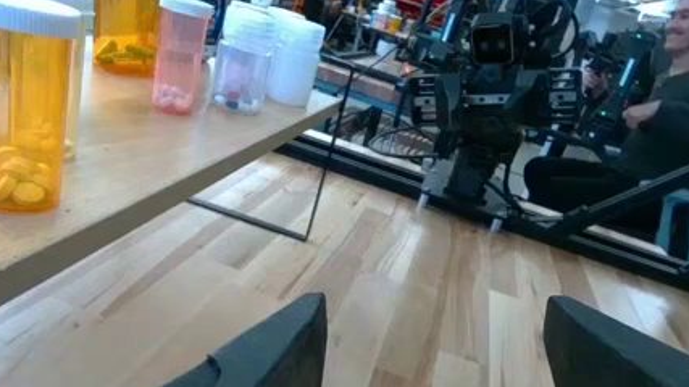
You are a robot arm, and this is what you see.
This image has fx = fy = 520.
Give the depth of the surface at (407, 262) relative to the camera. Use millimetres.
553 millimetres

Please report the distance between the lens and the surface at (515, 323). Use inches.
19.2 inches

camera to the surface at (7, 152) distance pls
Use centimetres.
16.6 centimetres

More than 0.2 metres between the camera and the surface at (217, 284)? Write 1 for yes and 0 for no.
1

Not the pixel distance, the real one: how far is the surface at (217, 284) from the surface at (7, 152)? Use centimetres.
27.6 centimetres

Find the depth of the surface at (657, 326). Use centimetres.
55.9 centimetres

